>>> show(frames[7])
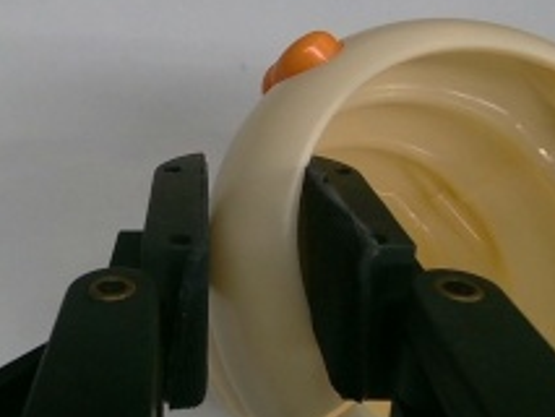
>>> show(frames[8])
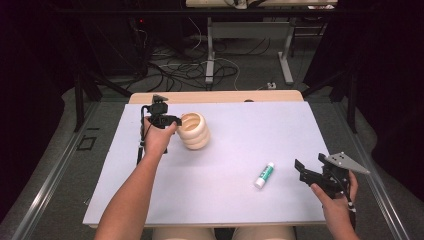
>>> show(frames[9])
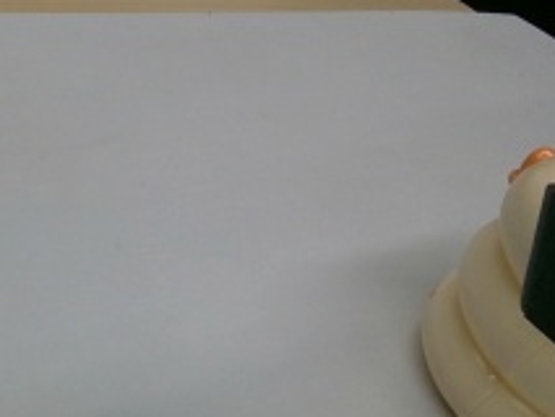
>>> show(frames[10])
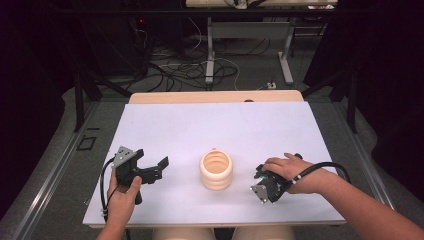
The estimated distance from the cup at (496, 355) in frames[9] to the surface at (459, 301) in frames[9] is 2.7 cm.
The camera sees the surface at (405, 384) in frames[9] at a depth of 24.5 cm.
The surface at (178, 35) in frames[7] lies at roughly 22.8 cm from the camera.
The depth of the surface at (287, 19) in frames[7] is 25.3 cm.
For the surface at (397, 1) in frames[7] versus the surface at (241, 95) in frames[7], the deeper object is the surface at (397, 1) in frames[7].
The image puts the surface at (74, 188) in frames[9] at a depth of 27.0 cm.
